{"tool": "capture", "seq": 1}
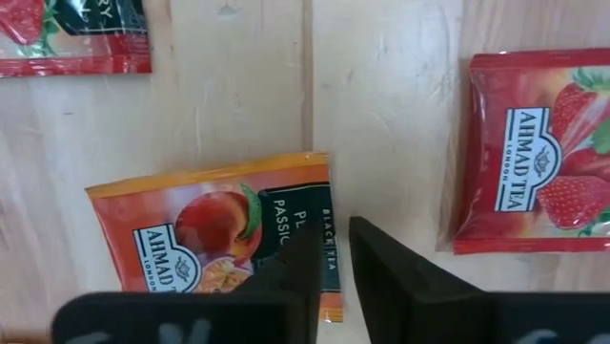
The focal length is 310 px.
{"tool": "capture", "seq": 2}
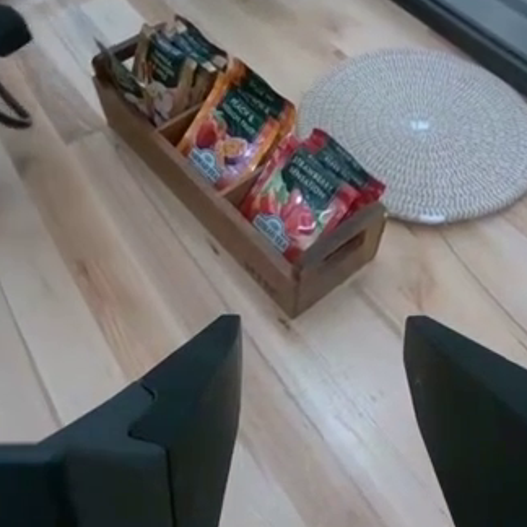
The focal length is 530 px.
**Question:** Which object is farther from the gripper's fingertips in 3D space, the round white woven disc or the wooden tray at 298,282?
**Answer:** The round white woven disc.

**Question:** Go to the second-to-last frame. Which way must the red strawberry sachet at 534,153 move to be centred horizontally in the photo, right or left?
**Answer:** Left.

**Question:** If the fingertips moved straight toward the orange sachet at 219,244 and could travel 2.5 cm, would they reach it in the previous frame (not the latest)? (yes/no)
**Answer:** No.

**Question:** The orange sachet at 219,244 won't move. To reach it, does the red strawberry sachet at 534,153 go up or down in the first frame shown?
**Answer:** Down.

